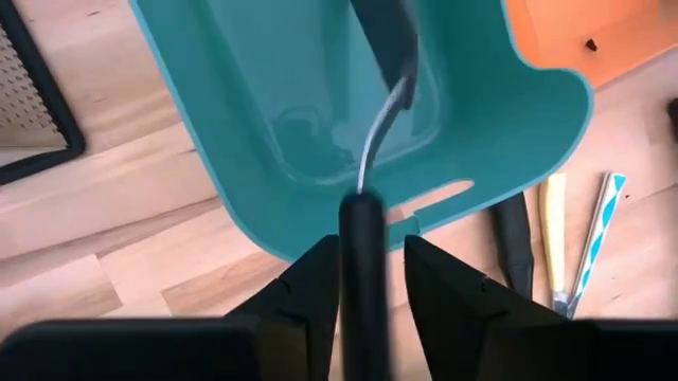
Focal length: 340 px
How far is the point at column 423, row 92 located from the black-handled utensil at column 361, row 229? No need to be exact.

19 cm.

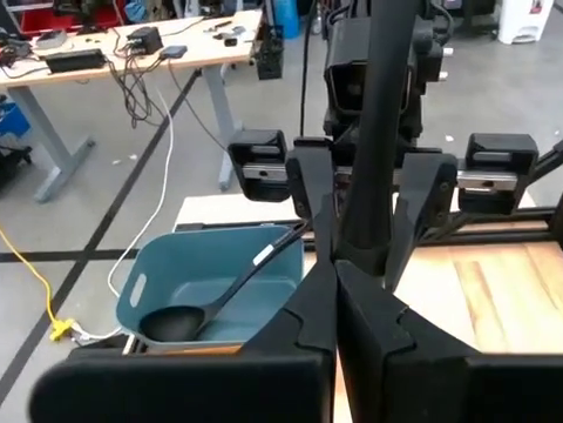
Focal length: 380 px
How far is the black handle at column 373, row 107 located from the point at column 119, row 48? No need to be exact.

222 cm.

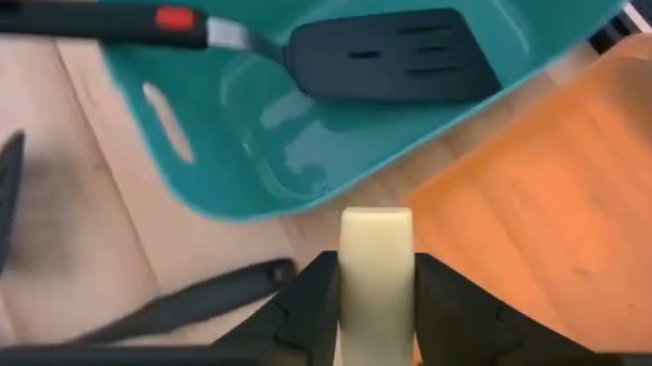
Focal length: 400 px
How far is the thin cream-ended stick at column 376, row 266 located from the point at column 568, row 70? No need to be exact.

28 cm.

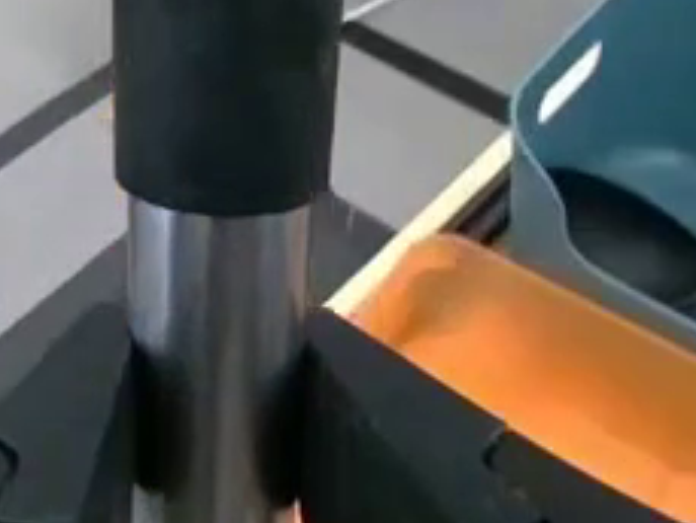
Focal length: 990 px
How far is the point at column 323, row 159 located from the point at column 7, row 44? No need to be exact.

201 cm.

